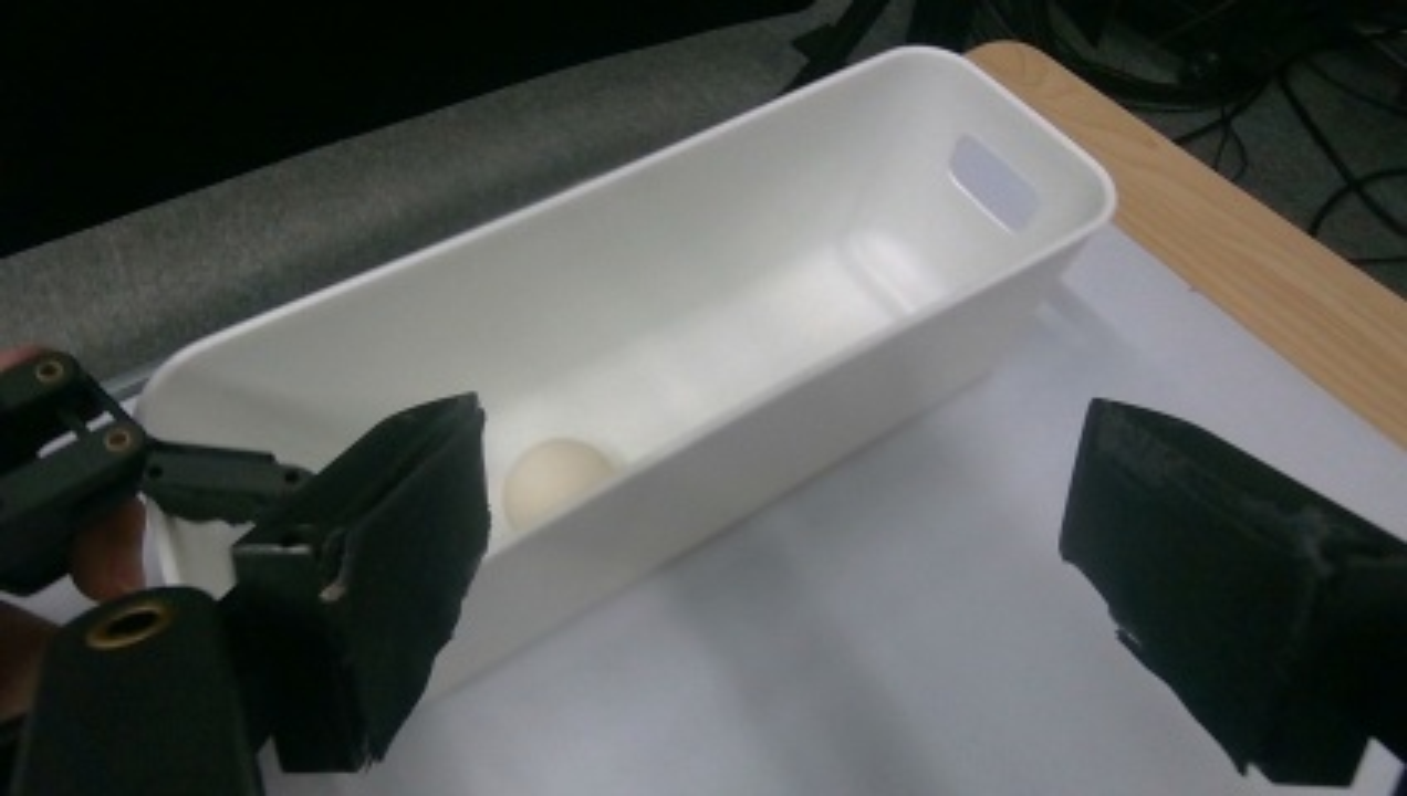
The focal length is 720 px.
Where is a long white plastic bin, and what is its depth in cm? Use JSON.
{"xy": [731, 306], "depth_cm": 31.1}
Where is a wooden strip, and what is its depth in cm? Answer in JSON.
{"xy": [1305, 303], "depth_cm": 33.9}
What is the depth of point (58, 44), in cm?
86.9
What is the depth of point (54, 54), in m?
0.88
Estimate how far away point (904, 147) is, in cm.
28.3
